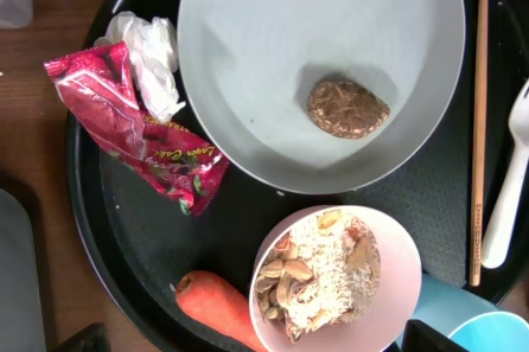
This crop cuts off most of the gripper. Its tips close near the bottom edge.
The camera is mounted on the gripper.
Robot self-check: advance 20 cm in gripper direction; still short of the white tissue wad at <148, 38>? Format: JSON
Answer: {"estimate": false}
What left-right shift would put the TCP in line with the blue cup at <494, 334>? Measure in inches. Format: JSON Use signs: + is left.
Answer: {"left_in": -6.6}
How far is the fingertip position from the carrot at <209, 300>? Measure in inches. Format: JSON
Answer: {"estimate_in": 6.3}
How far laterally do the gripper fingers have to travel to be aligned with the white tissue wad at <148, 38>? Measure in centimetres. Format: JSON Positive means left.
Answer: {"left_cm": 6.0}
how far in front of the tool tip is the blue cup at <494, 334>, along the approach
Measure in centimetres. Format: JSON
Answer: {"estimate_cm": 13.4}
